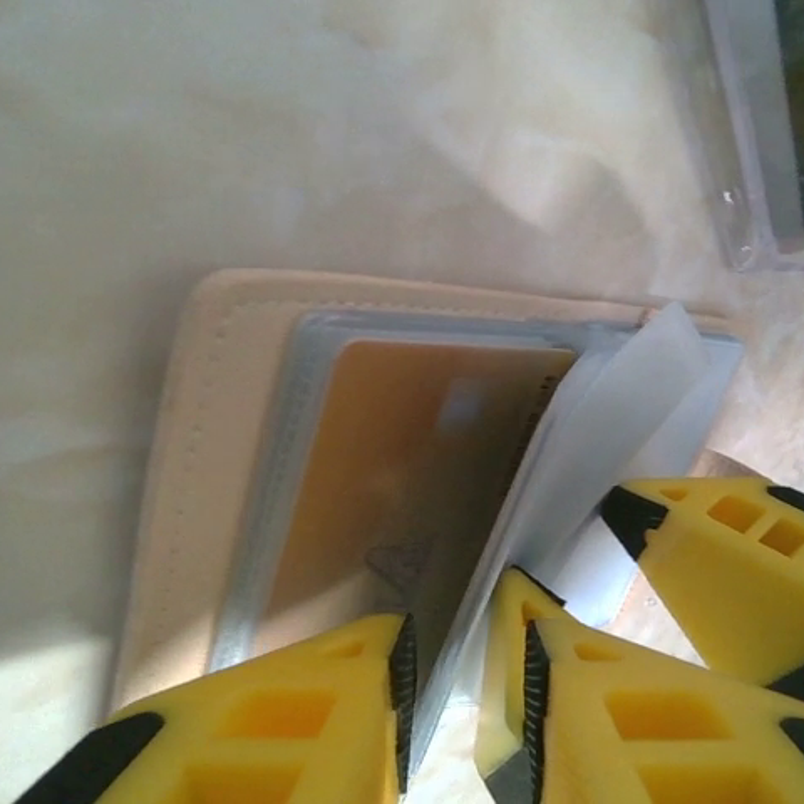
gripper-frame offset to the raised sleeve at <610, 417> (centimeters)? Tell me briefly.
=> Looks like 3.0 cm right, 0.8 cm up and 5.7 cm forward.
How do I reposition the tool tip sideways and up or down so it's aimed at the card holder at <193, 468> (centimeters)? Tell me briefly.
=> 3.7 cm left and 2.7 cm up should do it.
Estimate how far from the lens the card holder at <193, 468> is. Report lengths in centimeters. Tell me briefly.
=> Looks like 8.7 cm.
